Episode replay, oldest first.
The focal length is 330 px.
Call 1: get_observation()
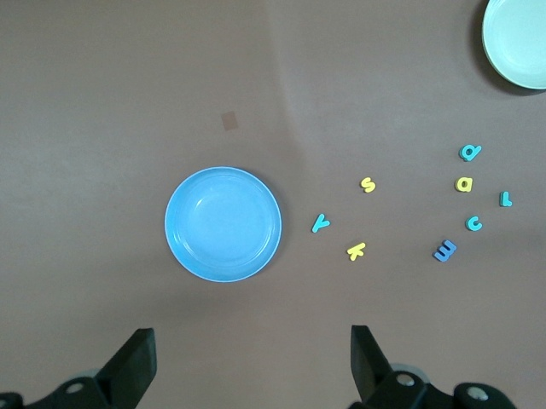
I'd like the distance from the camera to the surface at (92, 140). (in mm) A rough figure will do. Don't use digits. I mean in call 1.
Five hundred seventy millimetres.
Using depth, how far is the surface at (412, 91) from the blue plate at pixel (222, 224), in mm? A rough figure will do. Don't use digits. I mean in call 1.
Three hundred ninety-six millimetres.
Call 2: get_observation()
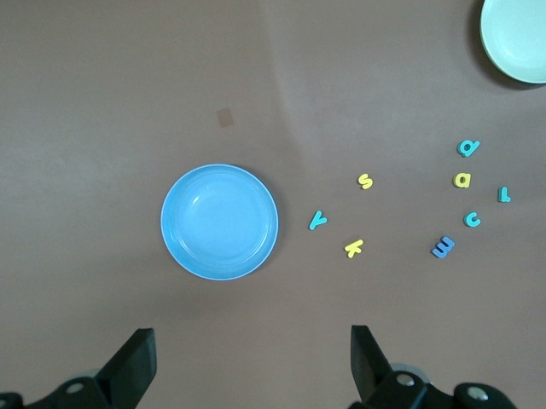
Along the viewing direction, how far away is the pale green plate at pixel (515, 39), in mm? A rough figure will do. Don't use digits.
Five hundred thirty-four millimetres.
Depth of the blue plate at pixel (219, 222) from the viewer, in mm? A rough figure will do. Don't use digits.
Five hundred seventy-four millimetres.
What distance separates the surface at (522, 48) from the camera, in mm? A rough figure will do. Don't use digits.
Five hundred thirty-five millimetres.
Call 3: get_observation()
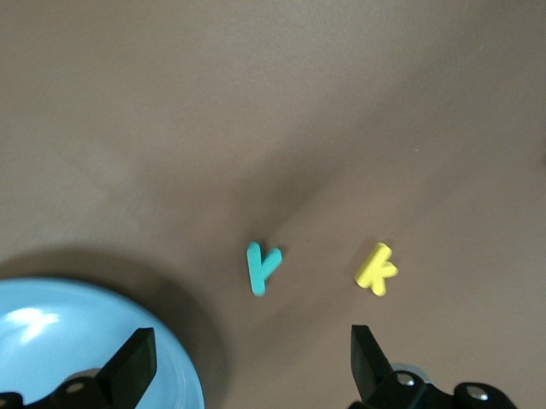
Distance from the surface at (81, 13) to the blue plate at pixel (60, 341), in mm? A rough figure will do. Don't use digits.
Two hundred seven millimetres.
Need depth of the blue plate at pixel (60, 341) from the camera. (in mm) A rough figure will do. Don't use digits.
Two hundred twenty-four millimetres.
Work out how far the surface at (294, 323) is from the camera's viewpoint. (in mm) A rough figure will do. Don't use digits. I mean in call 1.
Six hundred one millimetres.
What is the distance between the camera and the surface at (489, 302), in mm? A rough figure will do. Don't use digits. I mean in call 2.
Five hundred ninety-three millimetres.
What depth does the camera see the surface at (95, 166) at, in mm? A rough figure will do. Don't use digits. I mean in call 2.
Five hundred seventy millimetres.
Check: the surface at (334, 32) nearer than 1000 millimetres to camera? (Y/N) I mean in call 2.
Y.
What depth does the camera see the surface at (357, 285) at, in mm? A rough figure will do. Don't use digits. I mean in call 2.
Five hundred ninety-one millimetres.
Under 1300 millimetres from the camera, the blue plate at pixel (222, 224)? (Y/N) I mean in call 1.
Y.
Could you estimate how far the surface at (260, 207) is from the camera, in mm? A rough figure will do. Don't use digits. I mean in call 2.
Five hundred sixty-nine millimetres.
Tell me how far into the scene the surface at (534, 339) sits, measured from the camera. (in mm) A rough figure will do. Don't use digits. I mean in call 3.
Two hundred sixty-four millimetres.
